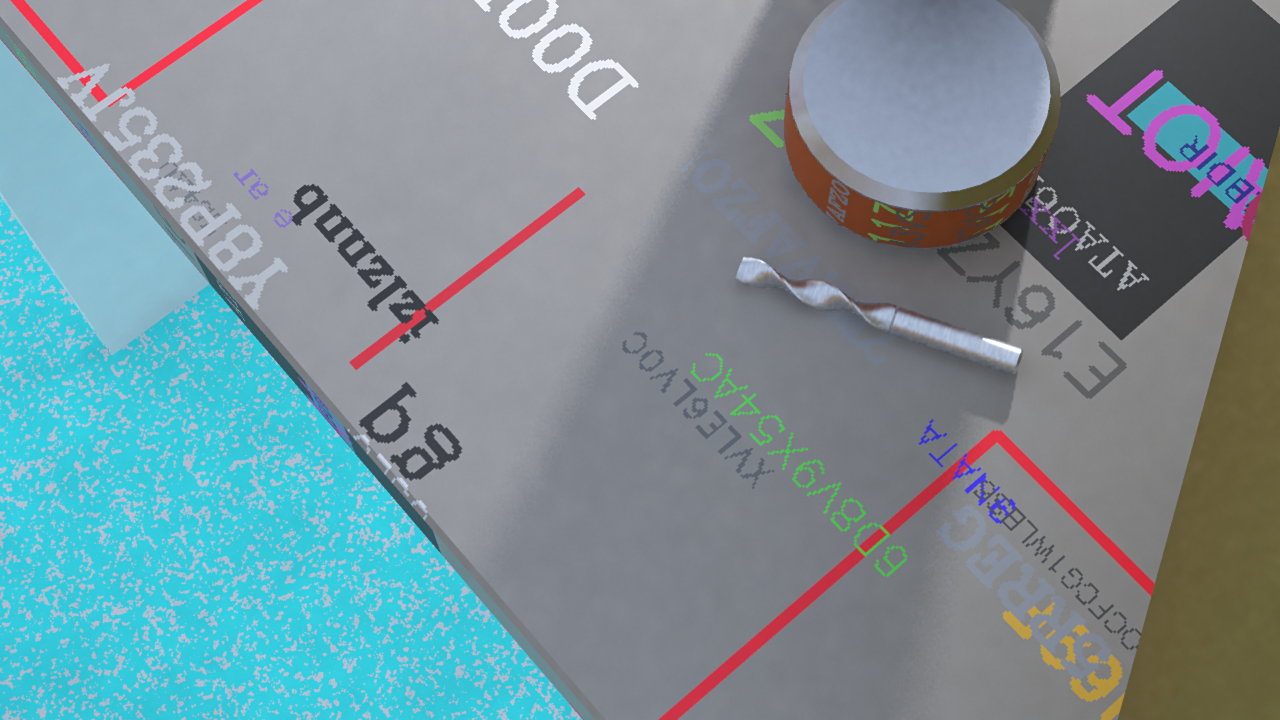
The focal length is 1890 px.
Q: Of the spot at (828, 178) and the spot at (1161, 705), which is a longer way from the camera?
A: The spot at (828, 178)
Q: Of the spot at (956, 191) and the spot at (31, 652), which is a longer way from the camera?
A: The spot at (31, 652)
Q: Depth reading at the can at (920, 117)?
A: About 0.585m
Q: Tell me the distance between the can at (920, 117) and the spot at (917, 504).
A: About 0.119m
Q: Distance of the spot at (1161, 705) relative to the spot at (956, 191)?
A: About 0.170m
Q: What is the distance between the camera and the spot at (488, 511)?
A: About 0.574m
